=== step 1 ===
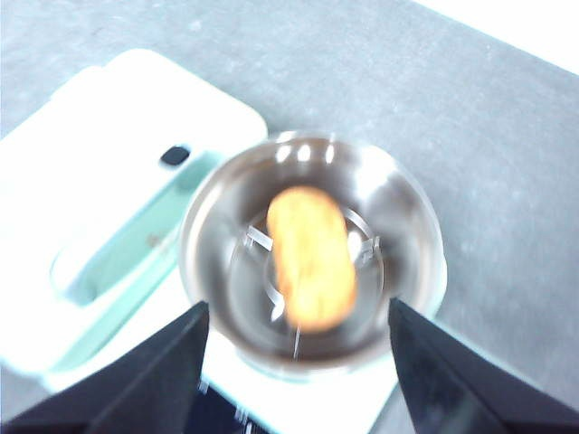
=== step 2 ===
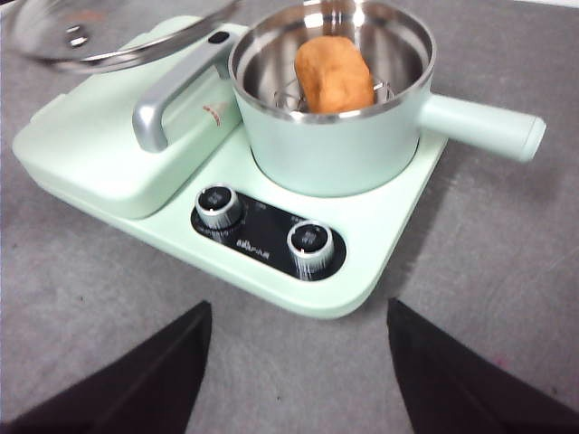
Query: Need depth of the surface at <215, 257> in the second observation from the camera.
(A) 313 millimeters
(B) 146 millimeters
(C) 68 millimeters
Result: A
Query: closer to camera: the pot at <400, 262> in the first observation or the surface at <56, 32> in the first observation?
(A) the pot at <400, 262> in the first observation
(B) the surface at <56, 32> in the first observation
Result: A
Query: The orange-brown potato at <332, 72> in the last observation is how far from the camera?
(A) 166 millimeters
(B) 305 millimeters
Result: B
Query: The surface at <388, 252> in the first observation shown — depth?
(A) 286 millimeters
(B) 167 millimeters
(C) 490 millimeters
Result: A
